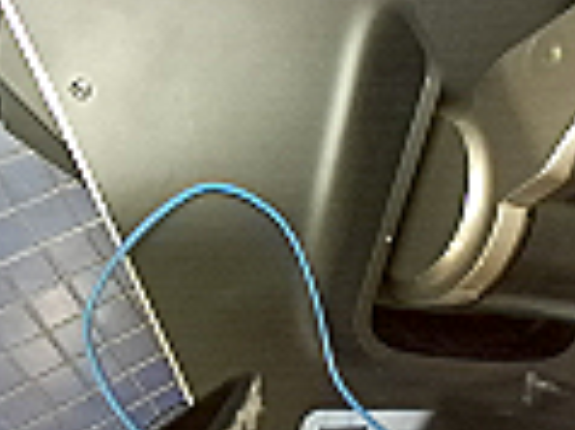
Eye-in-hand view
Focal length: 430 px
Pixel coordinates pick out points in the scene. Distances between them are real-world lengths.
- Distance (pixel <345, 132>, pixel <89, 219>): 39.0 cm
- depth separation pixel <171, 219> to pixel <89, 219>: 30.0 cm
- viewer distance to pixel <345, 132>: 26.3 cm
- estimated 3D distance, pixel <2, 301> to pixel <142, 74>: 43.6 cm
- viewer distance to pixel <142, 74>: 22.9 cm
